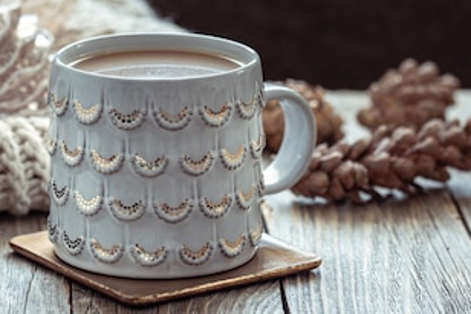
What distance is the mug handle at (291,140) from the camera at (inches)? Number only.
34.6

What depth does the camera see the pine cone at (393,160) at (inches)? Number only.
36.8

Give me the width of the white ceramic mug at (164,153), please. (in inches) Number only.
4.2

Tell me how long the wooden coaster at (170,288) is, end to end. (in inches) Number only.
5.0

